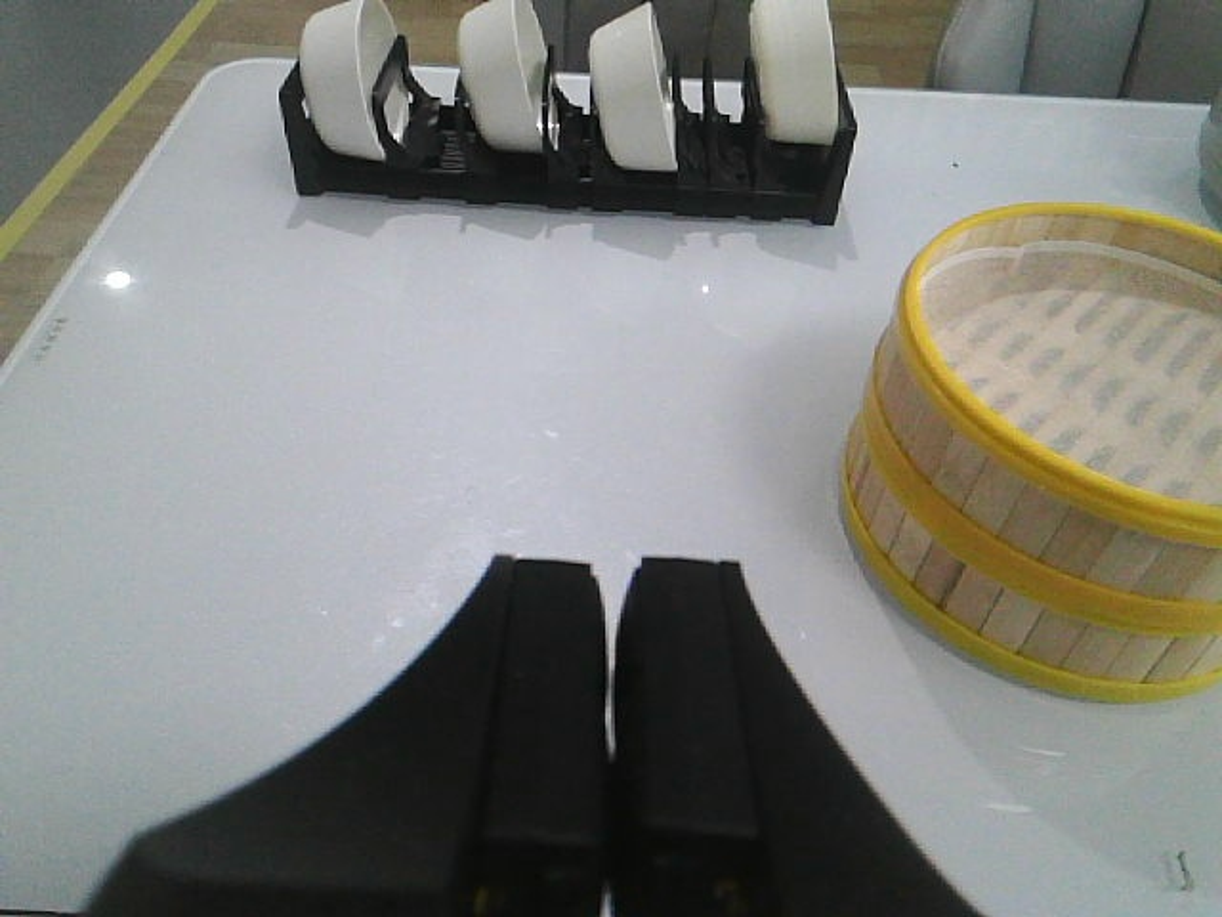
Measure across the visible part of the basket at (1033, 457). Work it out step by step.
Actual span ≈ 24.0 cm
Opposite edges: (1032, 205), (1032, 682)
Apparent span = 682 - 205 = 477 px
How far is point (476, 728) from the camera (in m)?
0.081
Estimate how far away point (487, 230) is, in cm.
67.7
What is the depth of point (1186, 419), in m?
0.434
